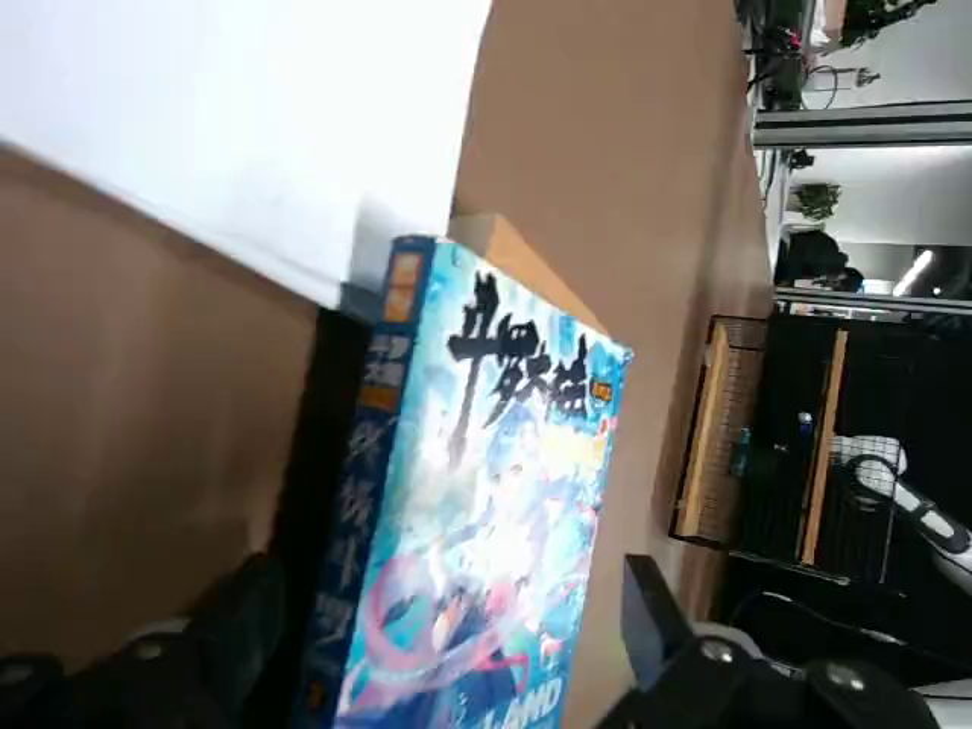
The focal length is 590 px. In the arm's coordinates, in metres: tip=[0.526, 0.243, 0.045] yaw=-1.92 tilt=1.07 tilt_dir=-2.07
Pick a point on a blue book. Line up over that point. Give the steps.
Blue book: at (457, 562)
Where the gripper would land: (427, 554)
Offset right in the picture: about 0.013 m
Offset up in the picture: about -0.010 m
Picture right, in the arm's axes = (cos(yaw), sin(yaw)) = (cos(-1.92), sin(-1.92)) = (-0.342, -0.940)
Picture up, in the arm's axes = (-sin(yaw), cos(yaw)) = (0.940, -0.342)
Move = offset right * picture right + offset up * picture up = 0.013 * (-0.342, -0.940) + (-0.010) * (0.940, -0.342) = (-0.014, -0.009) m
Goal = tip + move = (0.526, 0.243) + (-0.014, -0.009) = (0.512, 0.234) m
Distance to move = sqrt((-0.014)^2 + (-0.009)^2) = 0.017 m
Lined up to begin with (within 0.02 m)? 0.017 < 0.02, so yes
